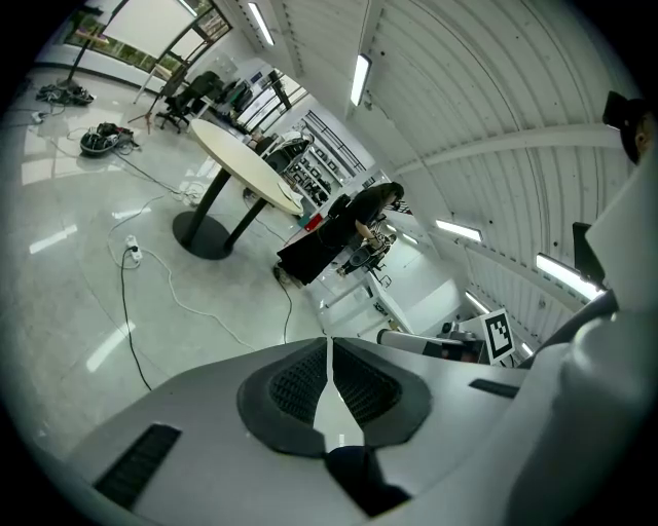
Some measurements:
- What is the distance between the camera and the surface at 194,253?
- approx. 37.1 inches
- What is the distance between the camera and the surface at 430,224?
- approx. 167.5 inches
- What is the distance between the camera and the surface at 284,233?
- approx. 101.4 inches
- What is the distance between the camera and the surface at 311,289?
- approx. 82.5 inches
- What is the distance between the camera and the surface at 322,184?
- approx. 142.3 inches
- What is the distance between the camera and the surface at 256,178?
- approx. 29.5 inches
